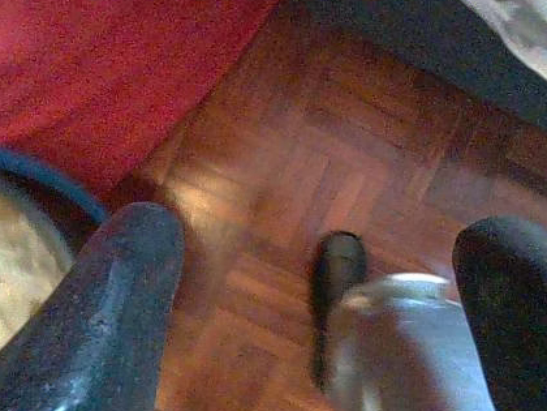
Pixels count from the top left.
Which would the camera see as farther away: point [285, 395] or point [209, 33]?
Point [285, 395].
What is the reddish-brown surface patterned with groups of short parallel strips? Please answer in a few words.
A wooden parquet floor
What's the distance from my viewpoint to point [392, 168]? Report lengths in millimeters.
650 millimeters.
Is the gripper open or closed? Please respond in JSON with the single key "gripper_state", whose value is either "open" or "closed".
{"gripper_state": "open"}
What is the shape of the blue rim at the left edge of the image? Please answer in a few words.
Curved, like part of a circle
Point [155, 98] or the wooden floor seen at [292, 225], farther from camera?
The wooden floor seen at [292, 225].
